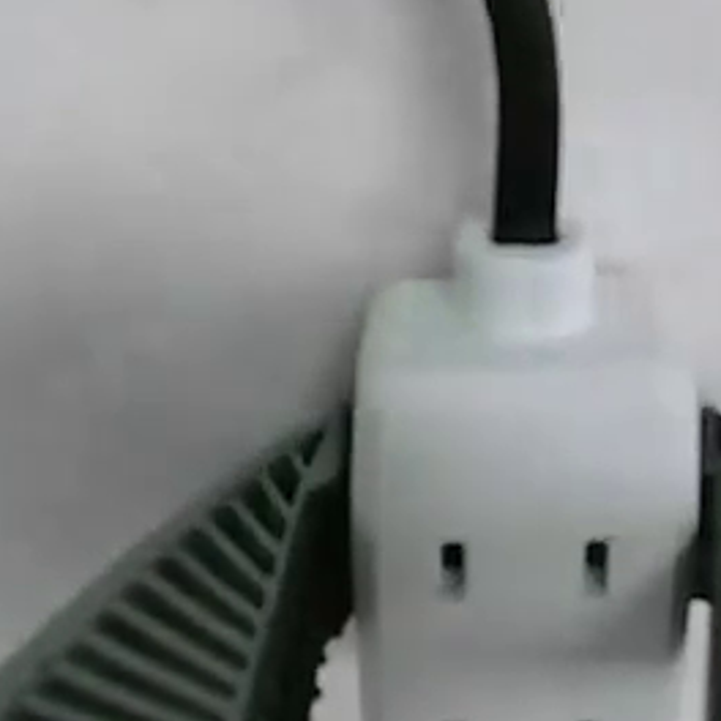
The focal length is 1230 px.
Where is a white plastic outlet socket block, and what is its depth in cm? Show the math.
Pixel: (522, 441)
Endpoints: (354, 505), (695, 515)
Size in pixels = √((695 - 354)² + (515 - 505)²) = 341 px
True size ≈ 3.0 cm
Distance from the camera = focal length · true size / size in pixels = 1230 · 3.0 / 341 = 10.8 cm
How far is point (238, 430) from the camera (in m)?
0.125
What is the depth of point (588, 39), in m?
0.106
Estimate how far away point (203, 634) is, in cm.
9.5
